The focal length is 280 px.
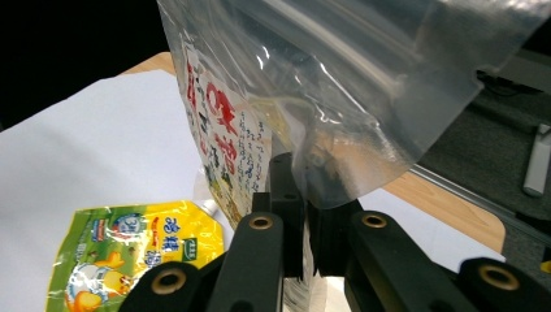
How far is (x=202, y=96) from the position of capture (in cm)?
15.5

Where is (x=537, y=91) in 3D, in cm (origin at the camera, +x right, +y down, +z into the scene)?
(157.8, -38.6, 168.9)

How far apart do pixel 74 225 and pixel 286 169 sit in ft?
1.31

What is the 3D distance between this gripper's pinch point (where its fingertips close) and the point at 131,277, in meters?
0.33

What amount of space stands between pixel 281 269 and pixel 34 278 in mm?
438

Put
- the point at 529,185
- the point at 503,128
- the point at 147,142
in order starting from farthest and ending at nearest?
1. the point at 503,128
2. the point at 529,185
3. the point at 147,142

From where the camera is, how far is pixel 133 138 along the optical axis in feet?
1.65

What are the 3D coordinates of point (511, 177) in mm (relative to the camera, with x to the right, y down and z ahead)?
(1109, 101, 1315)

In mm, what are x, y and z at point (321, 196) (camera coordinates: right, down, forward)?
(13, 12, 80)

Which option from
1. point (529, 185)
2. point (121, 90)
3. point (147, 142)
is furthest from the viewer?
point (529, 185)

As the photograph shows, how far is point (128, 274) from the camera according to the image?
341 mm

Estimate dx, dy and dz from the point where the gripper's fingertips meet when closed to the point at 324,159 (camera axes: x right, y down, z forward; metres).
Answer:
(0.005, -0.006, -0.034)

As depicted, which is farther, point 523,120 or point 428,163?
point 523,120

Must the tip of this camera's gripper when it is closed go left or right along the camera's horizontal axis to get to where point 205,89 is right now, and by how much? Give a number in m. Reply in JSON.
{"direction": "left", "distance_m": 0.044}

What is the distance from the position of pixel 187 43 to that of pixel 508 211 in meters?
1.51

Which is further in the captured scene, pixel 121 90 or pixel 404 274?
pixel 121 90

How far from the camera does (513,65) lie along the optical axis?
133.8 cm

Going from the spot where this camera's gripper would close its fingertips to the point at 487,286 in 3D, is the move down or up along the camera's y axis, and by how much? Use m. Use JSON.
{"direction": "down", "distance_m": 0.017}

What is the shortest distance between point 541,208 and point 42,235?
169.8 cm

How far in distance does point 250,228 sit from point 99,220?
1.294 feet

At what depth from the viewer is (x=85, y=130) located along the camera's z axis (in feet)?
1.67

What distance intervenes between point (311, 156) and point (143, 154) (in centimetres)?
46.3

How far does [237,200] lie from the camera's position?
0.17m

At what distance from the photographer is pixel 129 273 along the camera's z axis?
34.2 centimetres

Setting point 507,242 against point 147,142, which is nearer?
point 147,142

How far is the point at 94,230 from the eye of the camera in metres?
0.37

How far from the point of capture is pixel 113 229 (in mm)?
370
